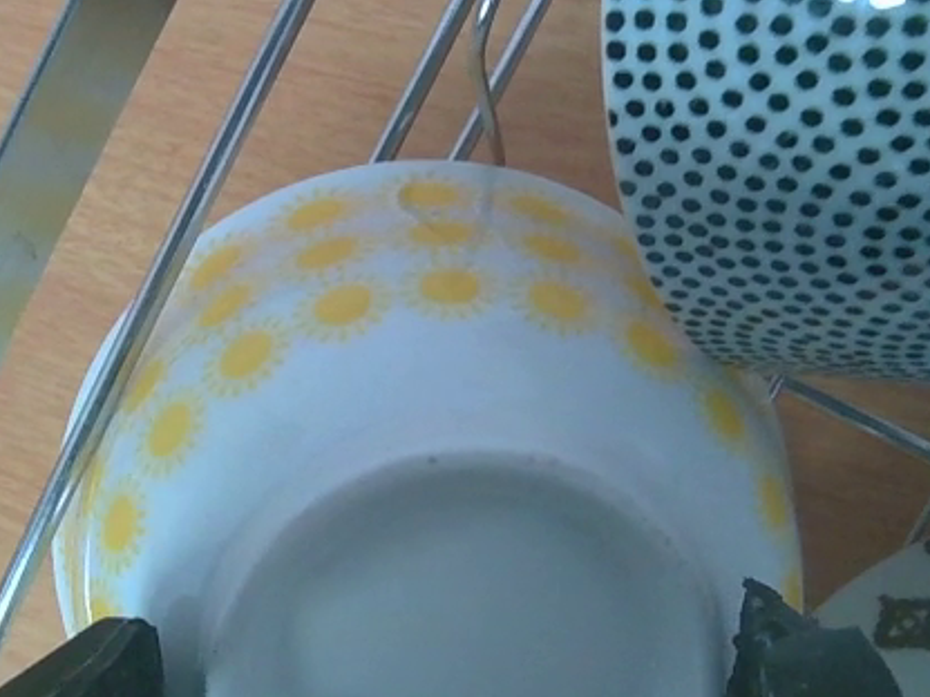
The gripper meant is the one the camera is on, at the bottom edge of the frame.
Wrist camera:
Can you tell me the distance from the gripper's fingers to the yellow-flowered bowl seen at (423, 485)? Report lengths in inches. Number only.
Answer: 0.9
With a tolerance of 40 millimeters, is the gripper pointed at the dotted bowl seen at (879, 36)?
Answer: no
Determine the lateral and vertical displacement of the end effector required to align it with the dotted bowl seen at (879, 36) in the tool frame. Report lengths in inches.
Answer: right: 1.5, then up: 2.5
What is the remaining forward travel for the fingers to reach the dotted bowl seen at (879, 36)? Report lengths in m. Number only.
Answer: 0.011
